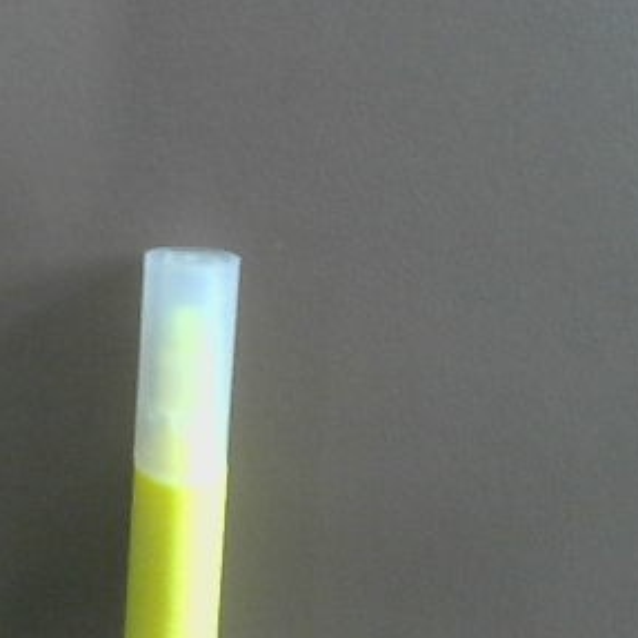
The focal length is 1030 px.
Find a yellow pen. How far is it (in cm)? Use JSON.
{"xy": [190, 285], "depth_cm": 16.7}
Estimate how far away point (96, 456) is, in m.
0.177
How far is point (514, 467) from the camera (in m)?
0.180
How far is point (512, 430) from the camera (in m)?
0.179
